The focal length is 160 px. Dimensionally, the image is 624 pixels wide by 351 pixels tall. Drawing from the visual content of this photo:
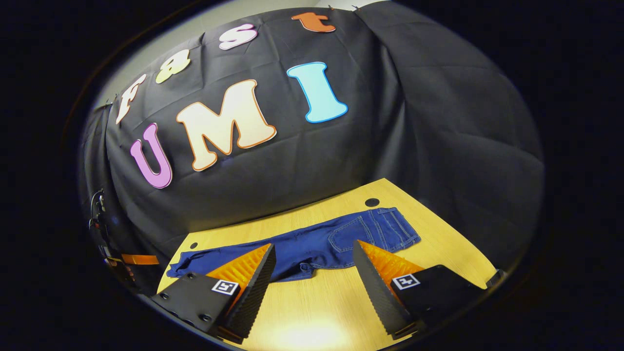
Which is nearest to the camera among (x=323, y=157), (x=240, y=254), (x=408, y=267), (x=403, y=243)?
(x=408, y=267)

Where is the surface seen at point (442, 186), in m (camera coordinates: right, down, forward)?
(0.717, 0.046, 0.637)

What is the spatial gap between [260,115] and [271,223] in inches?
19.96

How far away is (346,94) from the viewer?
0.558 meters

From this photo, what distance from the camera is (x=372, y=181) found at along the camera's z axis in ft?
2.428

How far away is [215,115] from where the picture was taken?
47.1cm

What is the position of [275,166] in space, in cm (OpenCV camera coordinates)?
(-14.5, -5.6, 60.7)

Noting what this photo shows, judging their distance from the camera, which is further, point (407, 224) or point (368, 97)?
point (368, 97)

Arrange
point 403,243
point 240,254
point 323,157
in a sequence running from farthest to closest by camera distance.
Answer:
point 323,157 → point 240,254 → point 403,243

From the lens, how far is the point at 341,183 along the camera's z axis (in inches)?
27.49

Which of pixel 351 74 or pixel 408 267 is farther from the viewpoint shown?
pixel 351 74

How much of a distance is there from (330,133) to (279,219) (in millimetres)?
469

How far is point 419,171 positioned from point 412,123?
0.325 m

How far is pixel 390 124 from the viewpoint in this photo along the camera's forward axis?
2.123ft

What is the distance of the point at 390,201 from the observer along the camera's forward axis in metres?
0.565

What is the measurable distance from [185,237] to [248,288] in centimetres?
99.0

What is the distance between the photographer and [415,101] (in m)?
0.563

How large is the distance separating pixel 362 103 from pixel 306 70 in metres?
0.287

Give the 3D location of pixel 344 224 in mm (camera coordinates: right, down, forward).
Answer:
(102, 163, 473)

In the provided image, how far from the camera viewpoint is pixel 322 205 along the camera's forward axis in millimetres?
674

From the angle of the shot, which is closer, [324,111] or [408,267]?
[408,267]

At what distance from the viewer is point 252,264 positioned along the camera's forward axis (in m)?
0.097

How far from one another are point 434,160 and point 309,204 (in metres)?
0.706
